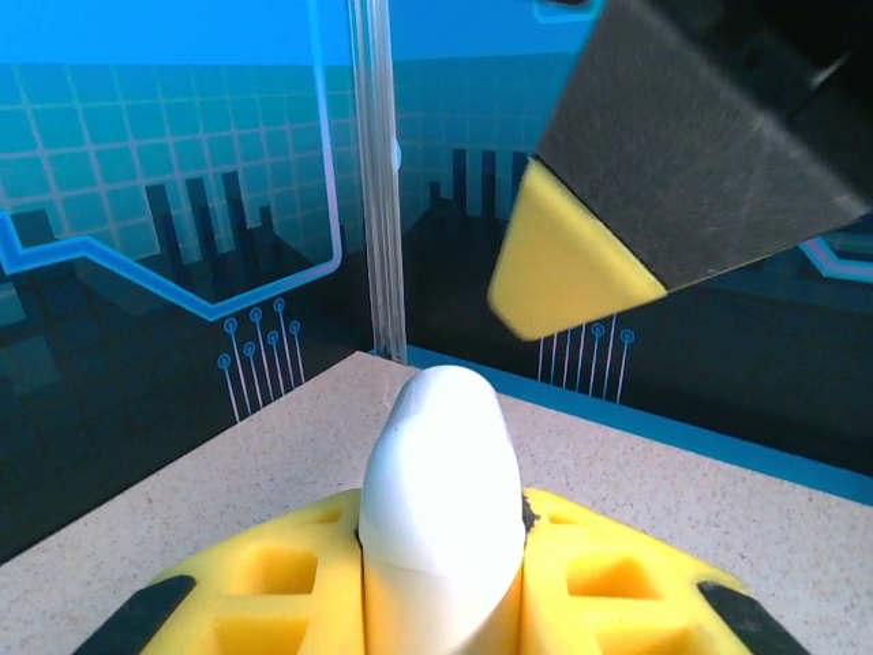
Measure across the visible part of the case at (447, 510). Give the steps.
Actual size ≈ 2.0 cm
Edges: (360, 510), (521, 510)
Size in the image = 521 - 360 = 161 px
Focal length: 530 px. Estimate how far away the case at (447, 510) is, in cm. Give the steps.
Distance = focal length × actual size / size in the image = 530 × 2.0 / 161 = 6.6 cm
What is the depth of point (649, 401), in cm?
66.1
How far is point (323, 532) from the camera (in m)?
0.071
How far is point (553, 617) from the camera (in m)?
0.055
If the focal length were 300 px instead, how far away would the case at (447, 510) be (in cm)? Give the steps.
Distance = focal length × actual size / size in the image = 300 × 2.0 / 161 = 3.7 cm
